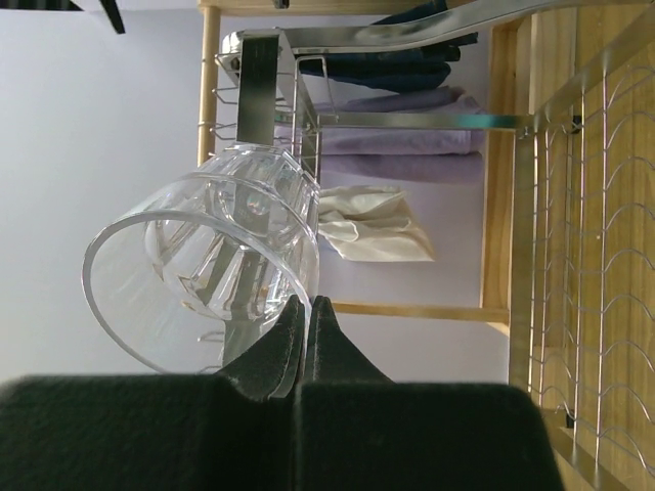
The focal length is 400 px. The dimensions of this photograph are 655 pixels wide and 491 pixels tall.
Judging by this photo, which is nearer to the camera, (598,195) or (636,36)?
(636,36)

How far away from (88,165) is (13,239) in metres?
0.250

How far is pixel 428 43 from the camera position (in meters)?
0.333

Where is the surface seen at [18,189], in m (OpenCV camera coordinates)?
(-0.717, -0.140, 0.912)

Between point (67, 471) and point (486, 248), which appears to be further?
point (486, 248)

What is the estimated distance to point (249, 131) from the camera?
0.312m

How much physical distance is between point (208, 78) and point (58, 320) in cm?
64.2

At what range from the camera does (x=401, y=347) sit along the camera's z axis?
790 millimetres

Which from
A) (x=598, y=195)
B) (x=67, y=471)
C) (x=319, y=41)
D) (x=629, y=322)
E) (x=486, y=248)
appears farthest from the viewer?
(x=486, y=248)

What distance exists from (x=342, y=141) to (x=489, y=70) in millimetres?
386

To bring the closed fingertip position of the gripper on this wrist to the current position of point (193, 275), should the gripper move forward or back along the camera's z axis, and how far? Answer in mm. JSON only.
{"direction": "forward", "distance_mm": 20}

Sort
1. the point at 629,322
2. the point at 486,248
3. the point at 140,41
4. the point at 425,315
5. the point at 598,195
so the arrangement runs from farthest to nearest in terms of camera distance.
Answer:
the point at 140,41
the point at 486,248
the point at 425,315
the point at 598,195
the point at 629,322

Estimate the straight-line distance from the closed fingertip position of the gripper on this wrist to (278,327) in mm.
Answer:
44

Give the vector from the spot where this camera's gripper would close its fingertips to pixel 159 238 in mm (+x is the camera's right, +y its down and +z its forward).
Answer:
(-61, -23, 9)

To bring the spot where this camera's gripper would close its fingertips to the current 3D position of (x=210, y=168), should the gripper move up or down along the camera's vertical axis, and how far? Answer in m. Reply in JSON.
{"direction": "up", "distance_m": 0.051}

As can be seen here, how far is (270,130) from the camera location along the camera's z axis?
1.024ft

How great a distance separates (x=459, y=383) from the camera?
3.3 cm

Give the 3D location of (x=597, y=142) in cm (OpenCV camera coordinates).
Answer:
(31.9, -12.9, 47.3)

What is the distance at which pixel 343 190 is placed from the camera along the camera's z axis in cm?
58.3

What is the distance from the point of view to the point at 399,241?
66.9cm

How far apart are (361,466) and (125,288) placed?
144mm

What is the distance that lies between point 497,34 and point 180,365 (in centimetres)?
82.3

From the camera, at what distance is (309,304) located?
0.422ft

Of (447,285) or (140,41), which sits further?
(140,41)

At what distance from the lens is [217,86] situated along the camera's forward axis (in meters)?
0.703

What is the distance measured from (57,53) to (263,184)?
1.047m

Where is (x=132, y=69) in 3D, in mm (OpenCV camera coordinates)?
(-438, -402, 879)
